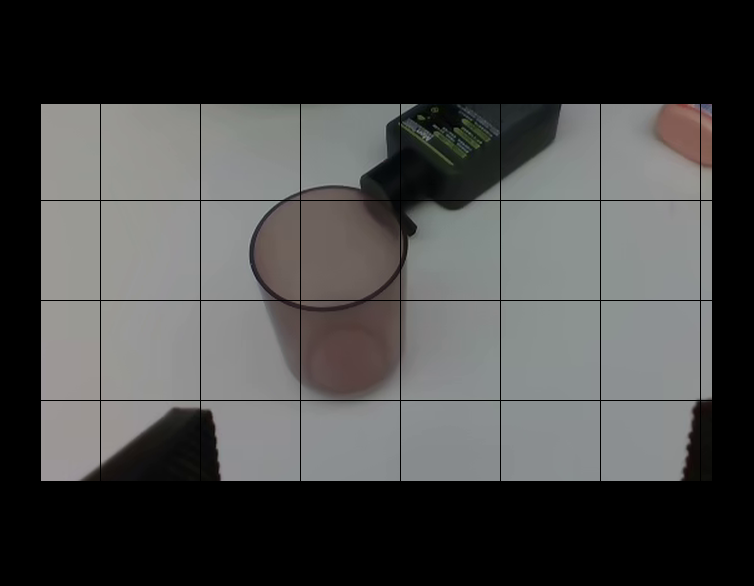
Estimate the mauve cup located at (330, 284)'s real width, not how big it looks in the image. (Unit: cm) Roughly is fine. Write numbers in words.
six centimetres
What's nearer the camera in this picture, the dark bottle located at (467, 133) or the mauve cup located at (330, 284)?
the mauve cup
